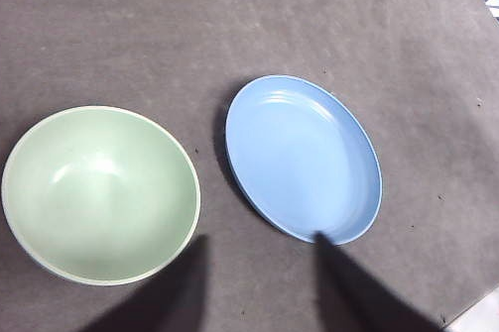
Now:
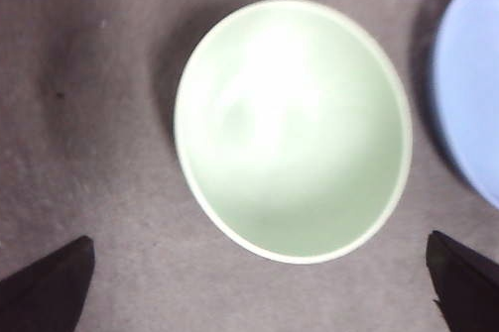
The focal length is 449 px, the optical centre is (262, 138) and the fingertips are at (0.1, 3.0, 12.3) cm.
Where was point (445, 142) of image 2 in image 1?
[248, 197]
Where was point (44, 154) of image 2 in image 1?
out of view
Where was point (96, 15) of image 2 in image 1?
out of view
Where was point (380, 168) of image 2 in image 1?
[184, 215]
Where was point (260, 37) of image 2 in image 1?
[76, 135]
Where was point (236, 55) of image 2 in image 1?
[58, 151]
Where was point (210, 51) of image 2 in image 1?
[31, 146]
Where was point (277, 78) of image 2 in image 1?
[99, 166]
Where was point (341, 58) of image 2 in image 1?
[146, 144]
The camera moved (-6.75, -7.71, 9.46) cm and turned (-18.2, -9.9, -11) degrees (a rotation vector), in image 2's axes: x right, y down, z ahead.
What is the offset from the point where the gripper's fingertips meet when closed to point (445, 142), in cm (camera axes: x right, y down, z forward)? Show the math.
Match in image 1: (248, 197)
Lens distortion: small
With the camera's turn undone = (248, 197) rotated by (18.2, 9.9, 11) degrees = (329, 57)
Shift in x = 329 - 445 = -116 px
Pixels from centre = 329 - 262 = 67 px
Depth = (focal length * move right - pixels from centre * move ahead) / shift = (449 * (-6.75) - 67 * 9.46) / (-116) = (-3030.75 - 633.82) / (-116) = -3664.57 / (-116) = 31.6 cm
Right of the camera = (x - centre x) * depth / focal length = (445 - 262) * 31.6 / 449 = 12.9 cm
Down from the camera = (y - centre y) * depth / focal length = (142 - 138) * 31.6 / 449 = 0.3 cm
From the fingertips = (right, down, depth) - fingertips = (12.9, 0.3, 31.6) - (0.1, 3.0, 12.3) = (12.8, -2.7, 19.3) cm
Between the fingers? no
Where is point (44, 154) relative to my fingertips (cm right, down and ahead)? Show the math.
Match in image 1: out of view, so can't triangulate
Depth ~ 23.3 cm
Right of the camera = (x - centre x) * depth / focal length = (44 - 262) * 23.3 / 449 = -11.3 cm
Down from the camera = (y - centre y) * depth / focal length = (154 - 138) * 23.3 / 449 = 0.8 cm
From the fingertips = (right, down, depth) - fingertips = (-11.3, 0.8, 23.3) - (0.1, 3.0, 12.3) = (-11.4, -2.2, 11.0) cm
Between the fingers? no
